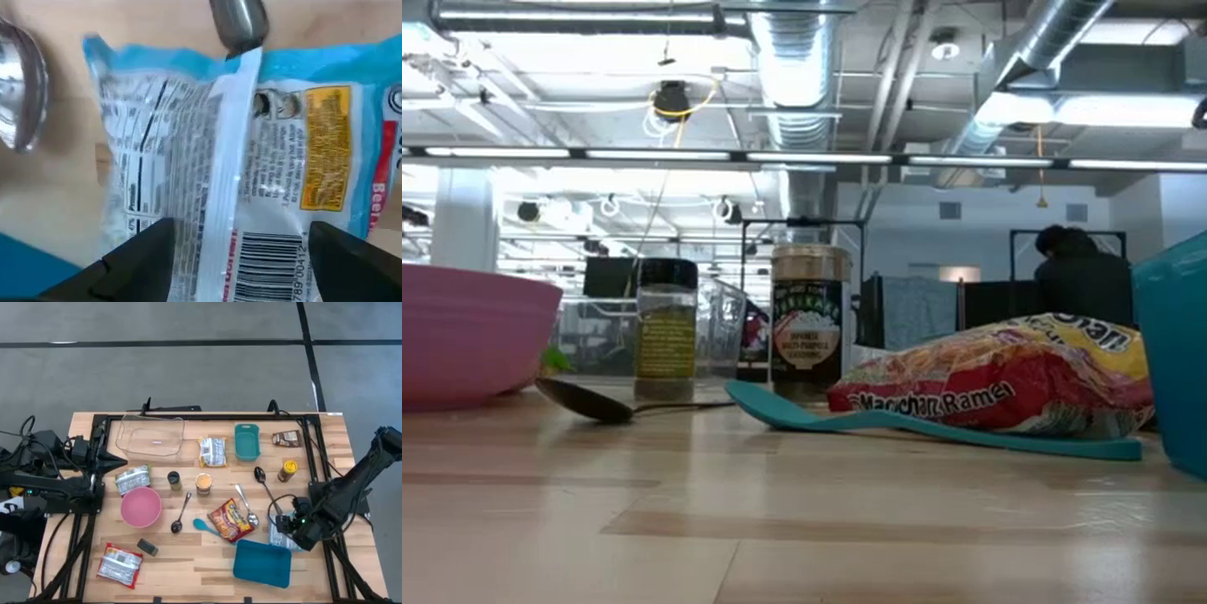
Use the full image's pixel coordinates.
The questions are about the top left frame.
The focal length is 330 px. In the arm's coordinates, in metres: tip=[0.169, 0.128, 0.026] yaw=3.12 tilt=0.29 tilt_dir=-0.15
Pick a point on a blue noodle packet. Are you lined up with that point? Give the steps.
Blue noodle packet: at (263, 187)
Where the gripper would land: (244, 233)
Offset right in the image ~ 0.005 m
Offset up in the image ~ 0.015 m
Image right, in the arm's axes = (cos(yaw), sin(yaw)) = (cos(3.12), sin(3.12)) = (-1.000, 0.022)
Image up, in the arm's axes = (-sin(yaw), cos(yaw)) = (-0.022, -1.000)
Move = offset right * image right + offset up * image up = 0.005 * (-1.000, 0.022) + 0.015 * (-0.022, -1.000) = (-0.005, -0.015) m
Goal = tip + move = (0.169, 0.128) + (-0.005, -0.015) = (0.164, 0.113) m
Length of the move = sqrt((-0.005)**2 + (-0.015)**2) = 0.016 m
Lined up (within 0.02 m)? 0.016 < 0.02, so yes
